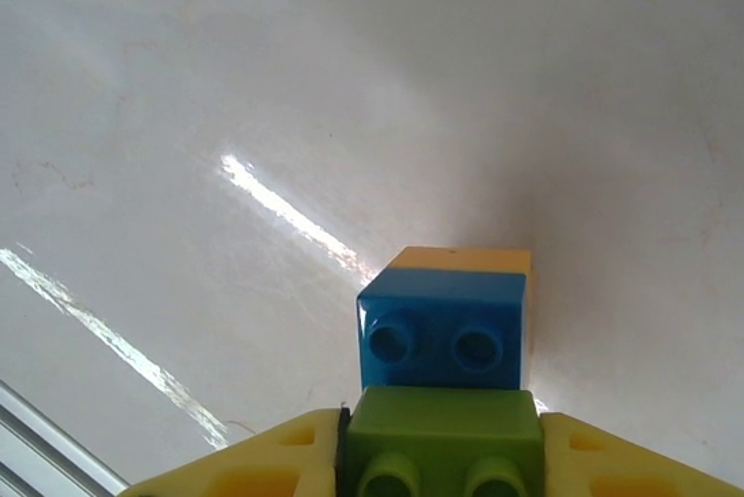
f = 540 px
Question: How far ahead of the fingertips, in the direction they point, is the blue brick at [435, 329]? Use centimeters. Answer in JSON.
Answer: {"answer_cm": 1.2}

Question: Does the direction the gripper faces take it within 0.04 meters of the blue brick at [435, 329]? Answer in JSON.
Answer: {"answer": true}

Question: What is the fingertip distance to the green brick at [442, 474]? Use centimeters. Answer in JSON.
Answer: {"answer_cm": 1.3}

